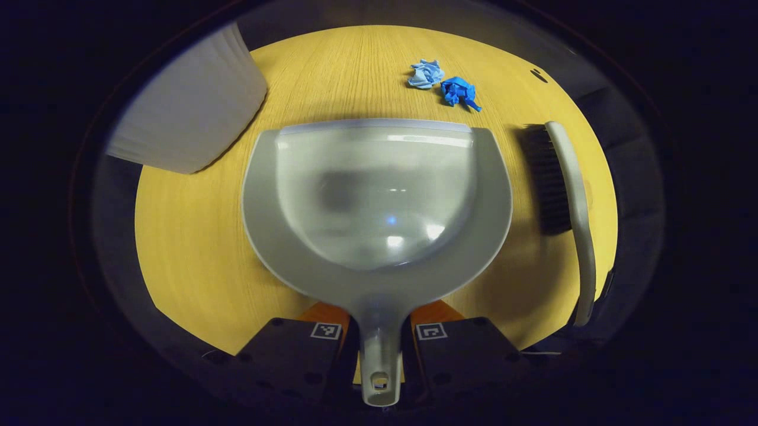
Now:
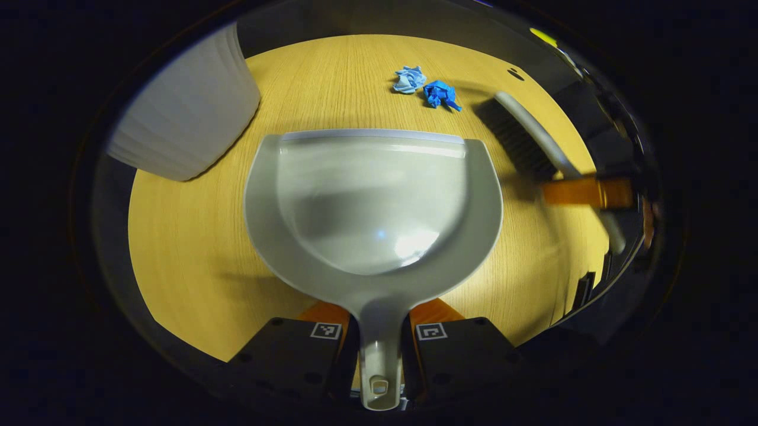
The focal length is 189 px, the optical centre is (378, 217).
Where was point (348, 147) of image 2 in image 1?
[353, 147]
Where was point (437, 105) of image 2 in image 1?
[455, 103]
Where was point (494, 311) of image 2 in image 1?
hidden
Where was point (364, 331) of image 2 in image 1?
on the gripper
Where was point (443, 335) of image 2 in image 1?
on the gripper
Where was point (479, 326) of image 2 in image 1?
on the gripper
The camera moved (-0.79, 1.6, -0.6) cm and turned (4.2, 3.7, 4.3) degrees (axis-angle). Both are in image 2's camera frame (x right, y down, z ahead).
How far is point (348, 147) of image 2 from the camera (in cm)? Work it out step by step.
In image 1: (353, 147)
Lens distortion: too large to triangulate
Depth by eye ≈ 14.5 cm
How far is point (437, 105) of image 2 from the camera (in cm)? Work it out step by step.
In image 1: (455, 103)
Lens distortion: too large to triangulate
Depth by eye ≈ 18.2 cm
